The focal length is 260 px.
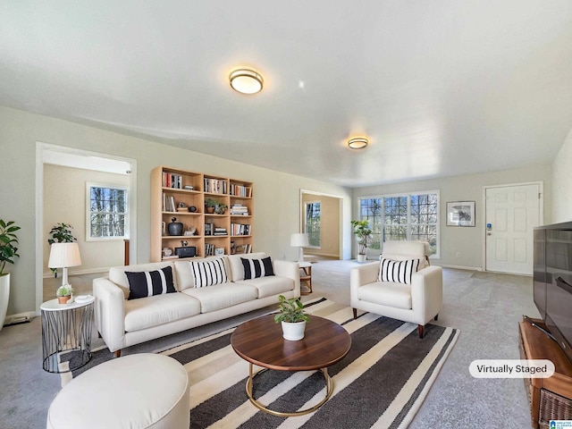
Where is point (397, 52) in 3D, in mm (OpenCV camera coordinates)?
(821, -1196, 1920)

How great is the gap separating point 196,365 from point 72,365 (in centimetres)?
99

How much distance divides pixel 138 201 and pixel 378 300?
3629mm

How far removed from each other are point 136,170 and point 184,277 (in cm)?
203

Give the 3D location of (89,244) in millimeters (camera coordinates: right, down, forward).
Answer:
(-4512, 689, 5988)

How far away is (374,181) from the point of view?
7.55 m

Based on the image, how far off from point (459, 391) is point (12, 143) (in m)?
4.99

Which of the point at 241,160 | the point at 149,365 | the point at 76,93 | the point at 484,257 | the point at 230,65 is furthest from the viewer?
the point at 484,257

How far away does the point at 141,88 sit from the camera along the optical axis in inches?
98.5

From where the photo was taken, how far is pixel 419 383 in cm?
183

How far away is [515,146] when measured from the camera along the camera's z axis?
4191mm

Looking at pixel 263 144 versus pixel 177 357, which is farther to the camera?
pixel 263 144

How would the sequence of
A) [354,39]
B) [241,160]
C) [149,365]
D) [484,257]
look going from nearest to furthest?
[149,365]
[354,39]
[241,160]
[484,257]

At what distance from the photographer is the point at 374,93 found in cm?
253

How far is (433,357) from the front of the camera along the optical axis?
219cm

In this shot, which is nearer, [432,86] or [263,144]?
[432,86]

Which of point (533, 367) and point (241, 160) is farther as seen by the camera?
point (241, 160)

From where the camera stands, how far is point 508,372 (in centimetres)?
202

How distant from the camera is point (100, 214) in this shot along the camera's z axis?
622 cm

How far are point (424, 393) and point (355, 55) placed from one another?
243 centimetres

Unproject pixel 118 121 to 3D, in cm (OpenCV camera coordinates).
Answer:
(-213, -119, 331)

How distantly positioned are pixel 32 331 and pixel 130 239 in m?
1.49

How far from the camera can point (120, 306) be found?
7.03 feet
